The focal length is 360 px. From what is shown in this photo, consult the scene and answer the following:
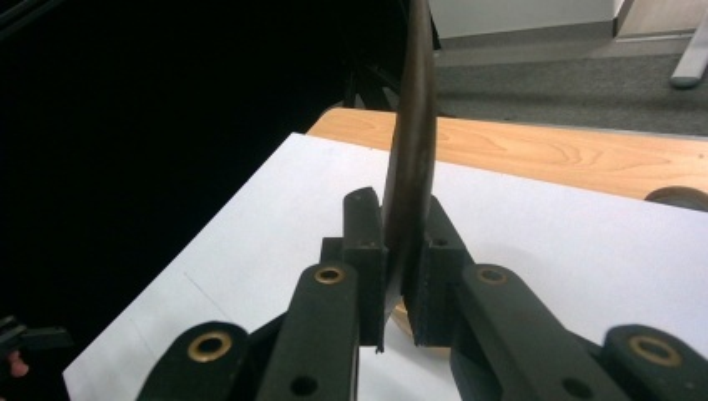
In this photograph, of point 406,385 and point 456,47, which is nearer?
point 406,385

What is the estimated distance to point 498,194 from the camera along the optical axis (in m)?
0.38

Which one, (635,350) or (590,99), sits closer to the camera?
(635,350)

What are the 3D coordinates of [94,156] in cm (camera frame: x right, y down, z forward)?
(-68.3, -11.5, 95.1)

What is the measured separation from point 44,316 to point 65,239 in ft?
0.70

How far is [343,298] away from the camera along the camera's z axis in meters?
0.06

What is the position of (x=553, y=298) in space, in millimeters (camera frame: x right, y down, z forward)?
(163, 80, 294)

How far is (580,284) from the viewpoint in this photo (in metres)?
0.29

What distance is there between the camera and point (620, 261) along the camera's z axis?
0.29m

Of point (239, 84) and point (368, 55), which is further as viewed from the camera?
point (368, 55)

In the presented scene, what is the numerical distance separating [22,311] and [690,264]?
4.252 feet

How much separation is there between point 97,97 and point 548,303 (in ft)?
3.57

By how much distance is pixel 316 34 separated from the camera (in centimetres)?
139.7

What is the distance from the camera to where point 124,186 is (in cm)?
101.8

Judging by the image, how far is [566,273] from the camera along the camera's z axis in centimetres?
30.1

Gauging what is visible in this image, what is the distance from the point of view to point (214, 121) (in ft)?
3.82

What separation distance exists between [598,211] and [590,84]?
1.24m
